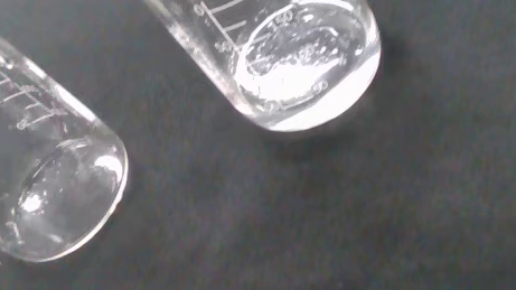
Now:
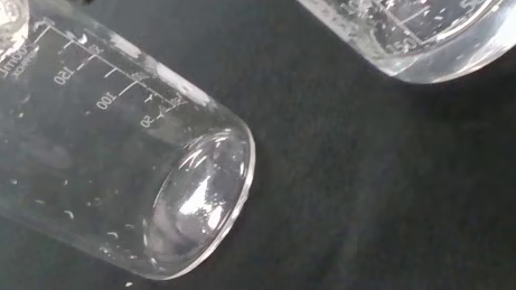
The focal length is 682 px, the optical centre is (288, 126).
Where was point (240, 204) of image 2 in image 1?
[114, 203]
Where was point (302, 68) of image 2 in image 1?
[170, 98]
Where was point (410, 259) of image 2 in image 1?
[261, 254]
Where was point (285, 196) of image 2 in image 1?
[157, 201]
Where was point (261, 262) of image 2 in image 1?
[136, 251]
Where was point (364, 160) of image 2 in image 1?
[226, 180]
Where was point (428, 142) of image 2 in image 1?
[276, 173]
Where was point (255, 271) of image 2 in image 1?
[131, 258]
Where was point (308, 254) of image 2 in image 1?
[179, 247]
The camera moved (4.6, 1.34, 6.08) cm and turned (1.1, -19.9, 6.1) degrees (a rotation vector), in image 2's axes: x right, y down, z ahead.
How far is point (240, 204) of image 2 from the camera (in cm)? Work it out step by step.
In image 1: (114, 203)
Lens distortion: small
Without the rotation = (114, 203) rotated by (-1.1, 19.9, -6.1) degrees = (364, 219)
Disparity in x = 364 - 240 = 124 px
Pixels from centre = 364 - 288 = 76 px
Depth = (focal length * move right - pixels from centre * move ahead) / disparity = (682 * 4.6 - 76 * 6.08) / 124 = (3137.2 - 462.08) / 124 = 2675.12 / 124 = 21.6 cm
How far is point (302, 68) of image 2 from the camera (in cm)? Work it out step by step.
In image 1: (170, 98)
Lens distortion: small
Without the rotation = (170, 98) rotated by (-1.1, 19.9, -6.1) degrees = (407, 111)
Disparity in x = 407 - 302 = 105 px
Pixels from centre = 407 - 288 = 119 px
Depth = (focal length * move right - pixels from centre * move ahead) / disparity = (682 * 4.6 - 119 * 6.08) / 105 = (3137.2 - 723.52) / 105 = 2413.68 / 105 = 23.0 cm
